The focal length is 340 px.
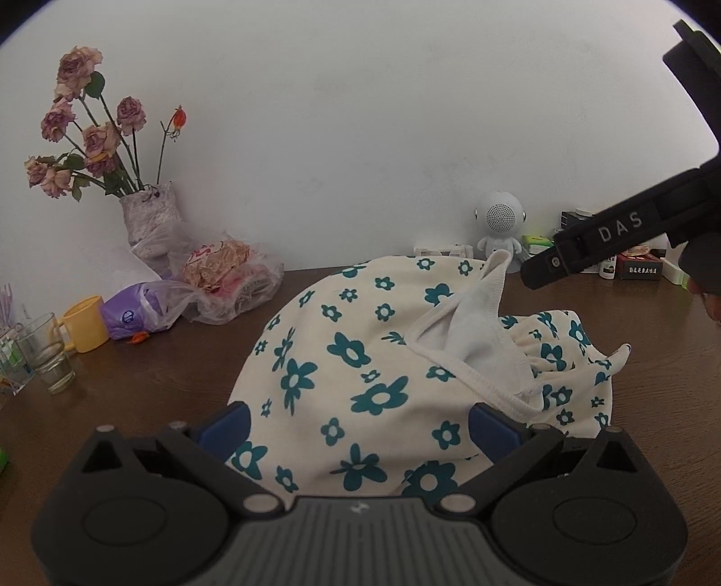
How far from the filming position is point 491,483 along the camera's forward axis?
2.61 inches

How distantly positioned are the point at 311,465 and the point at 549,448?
11.0cm

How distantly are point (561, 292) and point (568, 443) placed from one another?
42.7 centimetres

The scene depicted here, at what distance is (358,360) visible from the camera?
205 mm

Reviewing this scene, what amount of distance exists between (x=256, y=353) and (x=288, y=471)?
10.8 centimetres

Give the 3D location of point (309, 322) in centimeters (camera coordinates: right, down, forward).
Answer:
(-3.3, -0.3, 21.7)

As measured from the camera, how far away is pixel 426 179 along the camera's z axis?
0.537 m

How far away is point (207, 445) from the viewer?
103 mm

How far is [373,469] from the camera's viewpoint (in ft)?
0.520

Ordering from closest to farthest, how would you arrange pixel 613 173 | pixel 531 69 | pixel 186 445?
pixel 186 445
pixel 531 69
pixel 613 173

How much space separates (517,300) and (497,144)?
0.284 meters

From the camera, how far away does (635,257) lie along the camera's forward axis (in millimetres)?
447

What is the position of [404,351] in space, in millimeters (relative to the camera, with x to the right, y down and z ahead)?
(26, 15, 196)

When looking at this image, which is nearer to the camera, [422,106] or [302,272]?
[422,106]

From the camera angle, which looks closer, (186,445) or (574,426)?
(186,445)

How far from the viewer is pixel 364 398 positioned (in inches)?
6.47

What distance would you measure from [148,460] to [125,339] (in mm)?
526

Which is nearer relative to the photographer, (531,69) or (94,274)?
(531,69)

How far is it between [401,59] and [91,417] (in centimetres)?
70.4

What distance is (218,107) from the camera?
51.8 centimetres

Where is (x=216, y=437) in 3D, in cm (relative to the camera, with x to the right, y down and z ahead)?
(-5.3, 4.1, 11.1)

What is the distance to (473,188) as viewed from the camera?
0.529 meters

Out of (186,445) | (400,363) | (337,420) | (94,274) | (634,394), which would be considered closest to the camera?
(186,445)
